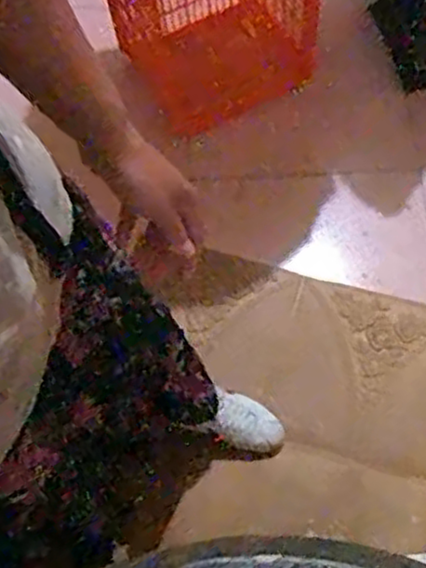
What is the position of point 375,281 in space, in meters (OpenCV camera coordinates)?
(0.320, -0.003, 1.393)

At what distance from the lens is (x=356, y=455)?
47.74 inches

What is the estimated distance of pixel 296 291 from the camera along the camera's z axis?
135.3 centimetres

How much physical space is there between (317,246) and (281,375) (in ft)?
0.914

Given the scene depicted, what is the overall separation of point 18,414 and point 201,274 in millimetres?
788

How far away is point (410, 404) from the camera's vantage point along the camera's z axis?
1.229 m

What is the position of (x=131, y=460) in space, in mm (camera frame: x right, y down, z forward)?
(-102, 227, 923)

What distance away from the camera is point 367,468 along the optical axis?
1.200 metres

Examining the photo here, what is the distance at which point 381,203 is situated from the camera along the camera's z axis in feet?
4.729

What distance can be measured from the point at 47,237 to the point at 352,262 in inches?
34.68

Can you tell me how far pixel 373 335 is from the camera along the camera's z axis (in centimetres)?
129.3

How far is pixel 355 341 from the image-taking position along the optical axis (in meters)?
1.297

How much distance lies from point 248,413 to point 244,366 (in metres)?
0.138

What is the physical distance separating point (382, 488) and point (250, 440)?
244 millimetres

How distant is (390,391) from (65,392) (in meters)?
0.694

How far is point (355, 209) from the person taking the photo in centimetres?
143.1

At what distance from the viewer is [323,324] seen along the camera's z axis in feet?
4.339

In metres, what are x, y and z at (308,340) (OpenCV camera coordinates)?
(0.178, 0.107, 1.319)
